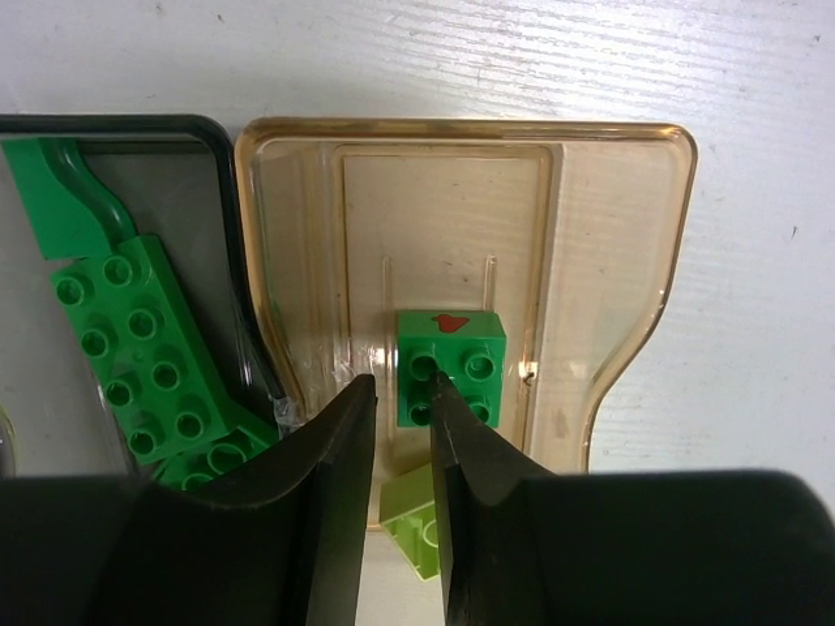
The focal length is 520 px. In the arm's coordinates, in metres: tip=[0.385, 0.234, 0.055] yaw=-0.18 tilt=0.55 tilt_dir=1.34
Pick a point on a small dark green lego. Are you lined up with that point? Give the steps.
Small dark green lego: at (462, 344)
Going straight down, the gripper lands at: (402, 381)
Error right in the picture: about 0.017 m
Error up in the picture: about 0.011 m
Picture right, in the arm's axes = (cos(yaw), sin(yaw)) = (cos(-0.18), sin(-0.18)) = (0.984, -0.179)
Picture up, in the arm's axes = (-sin(yaw), cos(yaw)) = (0.179, 0.984)
Move = error right * picture right + error up * picture up = 0.017 * (0.984, -0.179) + 0.011 * (0.179, 0.984) = (0.019, 0.008) m
New position = tip + move = (0.385, 0.234) + (0.019, 0.008) = (0.404, 0.242) m
Distance to move = sqrt(0.019^2 + 0.008^2) = 0.021 m
Lined up (within 0.02 m)? 0.021 >= 0.02, so no
